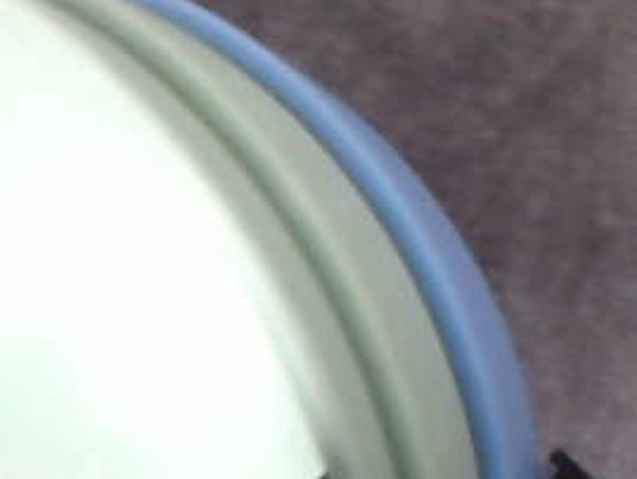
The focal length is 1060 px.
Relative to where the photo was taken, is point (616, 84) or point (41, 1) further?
point (616, 84)

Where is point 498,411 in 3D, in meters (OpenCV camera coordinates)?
(0.019, 0.019, 0.113)

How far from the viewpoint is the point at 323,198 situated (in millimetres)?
108

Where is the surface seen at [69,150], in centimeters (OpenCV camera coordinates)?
(-3.3, -1.2, 15.0)

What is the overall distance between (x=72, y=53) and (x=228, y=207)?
0.073ft

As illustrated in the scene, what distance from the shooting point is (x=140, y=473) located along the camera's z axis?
0.162 metres

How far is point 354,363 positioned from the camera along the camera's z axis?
10.0cm

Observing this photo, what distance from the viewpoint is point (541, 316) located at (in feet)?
0.535

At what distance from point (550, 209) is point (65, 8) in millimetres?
82

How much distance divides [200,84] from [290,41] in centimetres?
7.7

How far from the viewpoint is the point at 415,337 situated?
108 millimetres

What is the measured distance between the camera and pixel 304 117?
0.122 m

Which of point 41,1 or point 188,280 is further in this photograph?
point 188,280

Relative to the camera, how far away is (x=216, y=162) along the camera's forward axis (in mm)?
101

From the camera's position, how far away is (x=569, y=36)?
0.531 ft

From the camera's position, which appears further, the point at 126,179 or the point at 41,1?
the point at 126,179

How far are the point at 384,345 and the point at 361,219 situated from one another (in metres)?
0.017

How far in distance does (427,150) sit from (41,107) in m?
0.059

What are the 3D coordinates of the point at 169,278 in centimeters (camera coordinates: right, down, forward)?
(-2.1, 0.6, 15.4)

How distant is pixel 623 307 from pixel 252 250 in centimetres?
8.1

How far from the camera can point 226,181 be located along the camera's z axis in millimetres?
100
